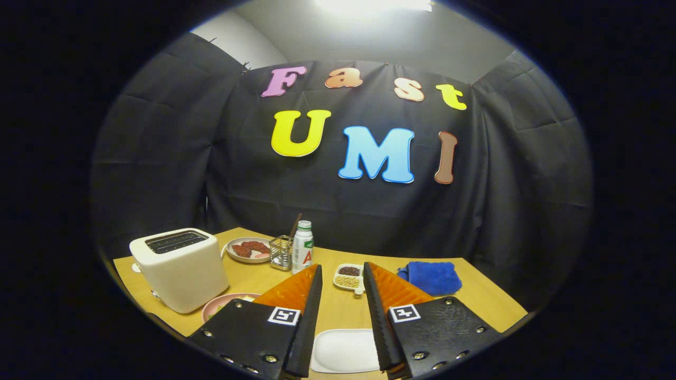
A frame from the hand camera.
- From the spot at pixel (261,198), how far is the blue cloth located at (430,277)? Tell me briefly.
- Somewhere around 32.3 inches.
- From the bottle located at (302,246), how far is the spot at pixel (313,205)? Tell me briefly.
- Somewhere around 14.1 inches.
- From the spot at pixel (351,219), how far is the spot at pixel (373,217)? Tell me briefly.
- Somewhere around 3.8 inches.
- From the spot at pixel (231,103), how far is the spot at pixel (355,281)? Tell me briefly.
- Somewhere around 49.5 inches.
